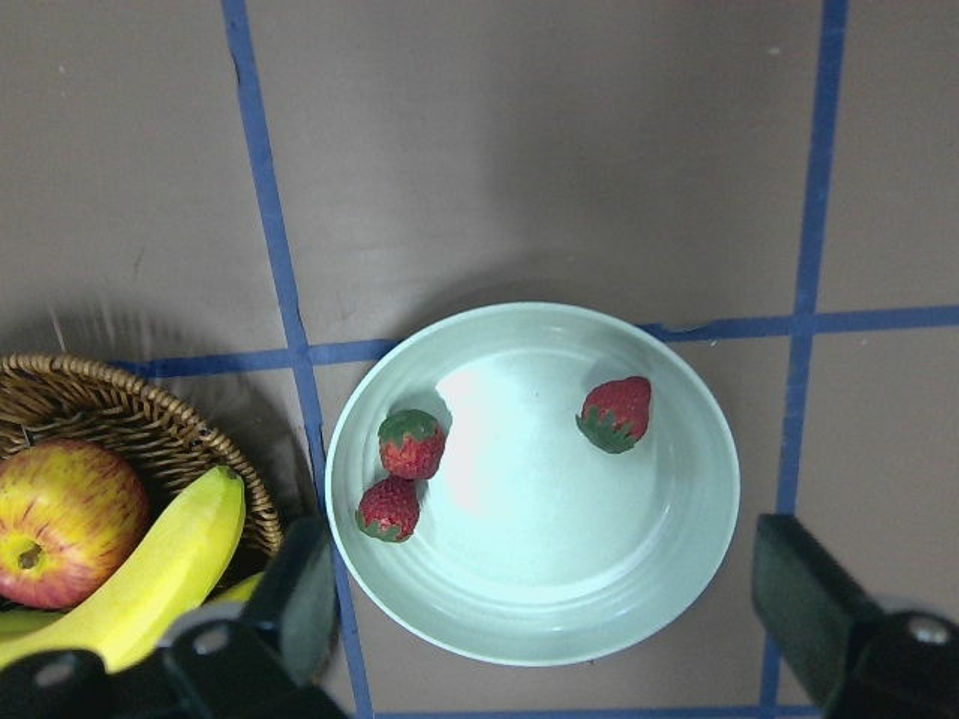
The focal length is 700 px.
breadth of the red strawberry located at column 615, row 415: 3 cm
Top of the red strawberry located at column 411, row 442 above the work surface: 3 cm
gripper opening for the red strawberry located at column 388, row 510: 3 cm
